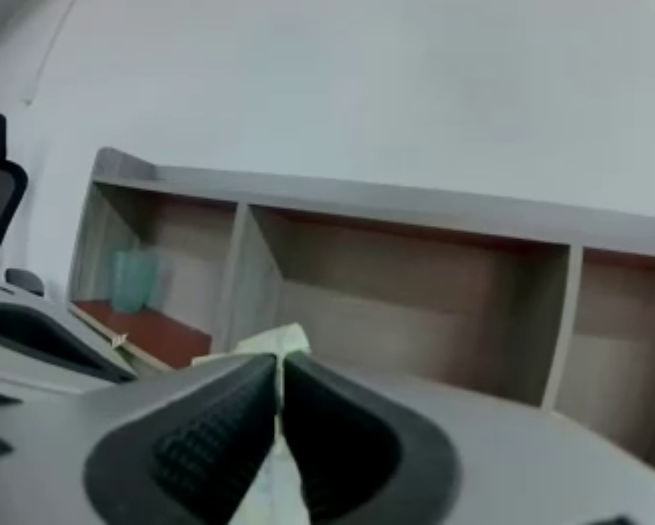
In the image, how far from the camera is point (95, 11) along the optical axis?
2.164ft

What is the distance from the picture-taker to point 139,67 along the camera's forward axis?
0.546 m

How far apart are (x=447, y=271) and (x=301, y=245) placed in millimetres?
191

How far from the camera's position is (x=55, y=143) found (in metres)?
0.643

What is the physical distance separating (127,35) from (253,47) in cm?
49.1

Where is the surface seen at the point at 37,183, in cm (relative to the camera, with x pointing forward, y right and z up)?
(66.3, -89.4, 21.0)

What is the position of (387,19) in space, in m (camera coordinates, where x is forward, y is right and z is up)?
(0.389, 0.110, 0.378)

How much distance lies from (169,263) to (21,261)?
2.274 ft

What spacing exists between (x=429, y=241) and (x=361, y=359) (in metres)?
0.169

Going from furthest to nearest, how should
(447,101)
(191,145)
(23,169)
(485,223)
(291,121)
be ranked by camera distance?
1. (23,169)
2. (191,145)
3. (291,121)
4. (447,101)
5. (485,223)

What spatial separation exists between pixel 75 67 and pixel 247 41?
0.739 metres

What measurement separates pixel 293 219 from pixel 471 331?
0.839 feet

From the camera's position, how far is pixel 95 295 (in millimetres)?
426

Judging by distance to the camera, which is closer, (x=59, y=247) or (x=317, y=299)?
(x=317, y=299)

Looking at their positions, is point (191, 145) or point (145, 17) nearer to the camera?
point (191, 145)

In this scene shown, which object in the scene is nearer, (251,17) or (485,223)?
(485,223)

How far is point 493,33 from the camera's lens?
34.7 cm

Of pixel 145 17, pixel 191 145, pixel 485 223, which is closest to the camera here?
pixel 485 223

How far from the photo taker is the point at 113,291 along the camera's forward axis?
0.428 metres

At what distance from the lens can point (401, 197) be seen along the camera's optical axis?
0.375 metres

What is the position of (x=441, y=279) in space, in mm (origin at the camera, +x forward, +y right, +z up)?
(369, 138, -23)

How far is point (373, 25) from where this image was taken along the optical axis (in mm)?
395

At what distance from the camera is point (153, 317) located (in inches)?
17.71
